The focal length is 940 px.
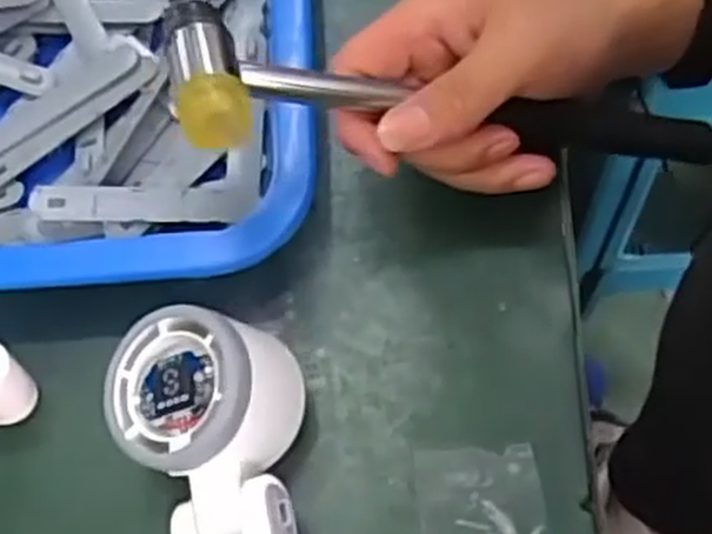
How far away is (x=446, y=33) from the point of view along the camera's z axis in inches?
14.10

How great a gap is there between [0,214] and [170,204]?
0.081m

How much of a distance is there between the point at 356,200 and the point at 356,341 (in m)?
0.065

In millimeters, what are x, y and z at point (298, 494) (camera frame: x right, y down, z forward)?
(-22, 88, 366)

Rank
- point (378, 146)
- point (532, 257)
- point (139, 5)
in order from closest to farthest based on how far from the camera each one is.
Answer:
point (378, 146) → point (532, 257) → point (139, 5)

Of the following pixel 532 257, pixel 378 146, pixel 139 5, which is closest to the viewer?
pixel 378 146

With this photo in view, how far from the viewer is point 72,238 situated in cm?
39.3

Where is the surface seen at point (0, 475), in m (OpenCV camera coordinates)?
(-0.144, 0.085, 0.386)

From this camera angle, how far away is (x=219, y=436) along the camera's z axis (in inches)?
12.54

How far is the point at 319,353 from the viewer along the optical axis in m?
0.390

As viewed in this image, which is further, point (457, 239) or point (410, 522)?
point (457, 239)

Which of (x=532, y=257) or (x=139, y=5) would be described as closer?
(x=532, y=257)

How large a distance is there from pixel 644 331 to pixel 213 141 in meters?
0.886

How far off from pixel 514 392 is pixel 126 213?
0.585 ft

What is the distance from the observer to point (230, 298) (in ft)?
1.319

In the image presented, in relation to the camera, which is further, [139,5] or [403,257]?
[139,5]

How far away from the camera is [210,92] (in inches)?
12.18

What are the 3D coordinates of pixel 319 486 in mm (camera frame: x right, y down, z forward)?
(-14, 85, 367)

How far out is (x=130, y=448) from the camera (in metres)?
0.335

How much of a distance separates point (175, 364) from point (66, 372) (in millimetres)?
86

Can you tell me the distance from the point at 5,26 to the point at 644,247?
788 millimetres

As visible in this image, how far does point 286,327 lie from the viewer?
0.395 meters

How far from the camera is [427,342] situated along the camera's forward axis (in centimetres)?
39.0
